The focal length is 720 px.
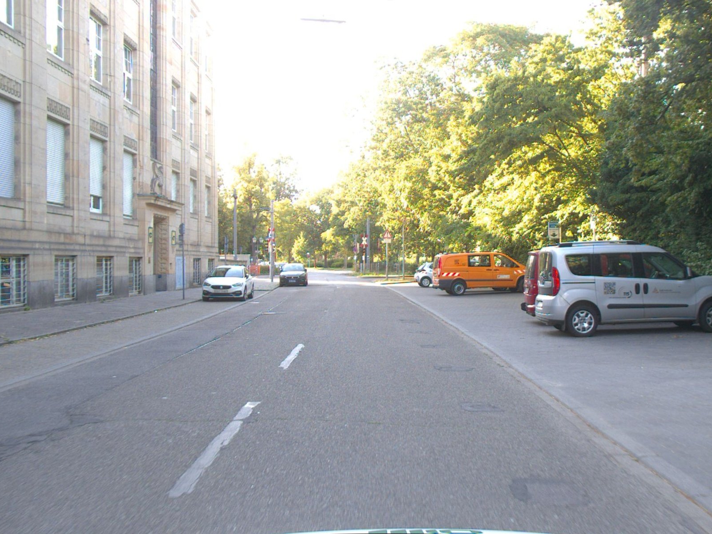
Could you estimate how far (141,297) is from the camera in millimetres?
28828

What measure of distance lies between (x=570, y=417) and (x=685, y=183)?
1344 cm

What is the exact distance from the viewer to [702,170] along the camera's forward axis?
18.5 m

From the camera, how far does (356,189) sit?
2415 inches

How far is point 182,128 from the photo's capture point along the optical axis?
37.7 metres

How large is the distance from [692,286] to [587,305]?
2.19 metres

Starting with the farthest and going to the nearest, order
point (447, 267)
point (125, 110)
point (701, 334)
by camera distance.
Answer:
point (447, 267)
point (125, 110)
point (701, 334)

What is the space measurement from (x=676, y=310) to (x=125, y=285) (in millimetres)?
21132

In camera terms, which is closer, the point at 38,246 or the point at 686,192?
the point at 686,192

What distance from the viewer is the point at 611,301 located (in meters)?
14.7

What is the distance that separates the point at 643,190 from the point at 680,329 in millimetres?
8814

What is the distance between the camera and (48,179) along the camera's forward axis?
2298cm

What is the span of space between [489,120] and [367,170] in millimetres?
35051

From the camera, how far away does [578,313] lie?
14640mm

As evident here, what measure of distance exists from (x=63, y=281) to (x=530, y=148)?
19.7 metres

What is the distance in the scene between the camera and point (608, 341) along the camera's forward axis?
43.9 ft

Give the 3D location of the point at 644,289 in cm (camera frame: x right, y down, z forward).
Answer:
(596, 44, 1461)

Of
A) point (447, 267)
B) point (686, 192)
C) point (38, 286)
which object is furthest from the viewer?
point (447, 267)

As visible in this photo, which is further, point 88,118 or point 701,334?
point 88,118

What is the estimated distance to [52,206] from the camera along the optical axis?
75.4ft

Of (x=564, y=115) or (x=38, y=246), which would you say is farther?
(x=564, y=115)

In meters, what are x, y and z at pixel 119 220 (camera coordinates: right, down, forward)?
(-9.20, -1.74, 28.47)

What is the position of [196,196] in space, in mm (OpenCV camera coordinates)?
(-8944, -3790, 40910)
